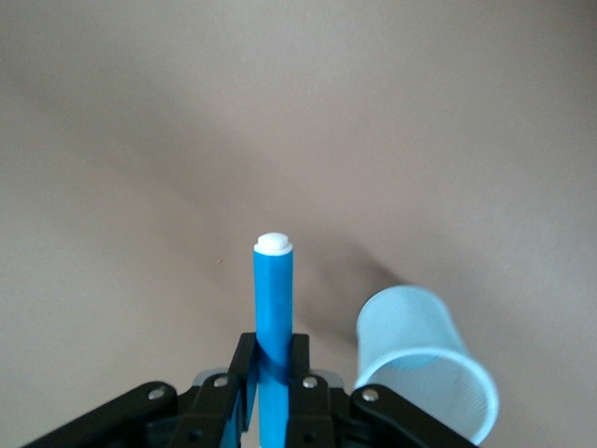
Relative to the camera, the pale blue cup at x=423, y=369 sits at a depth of 316 mm.
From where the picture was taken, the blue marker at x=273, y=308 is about 136 mm away.
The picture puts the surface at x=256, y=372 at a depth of 148 mm.
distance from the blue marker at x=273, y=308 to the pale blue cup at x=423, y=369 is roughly 236 mm
